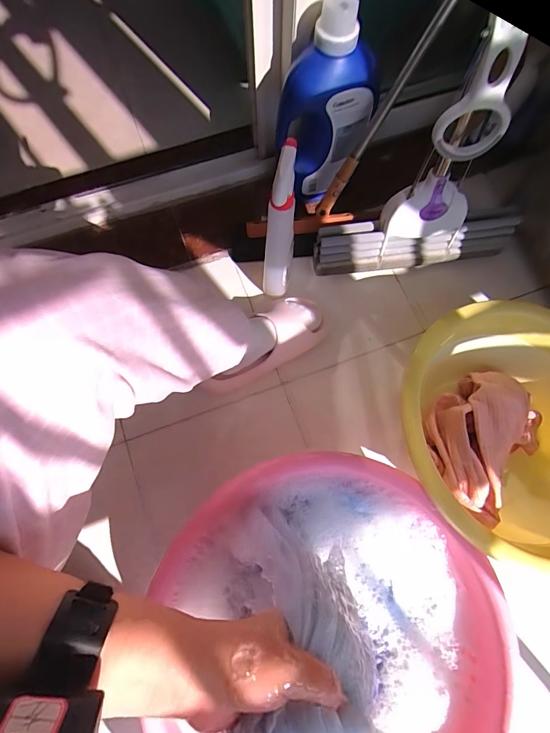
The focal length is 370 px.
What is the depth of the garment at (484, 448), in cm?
59.8
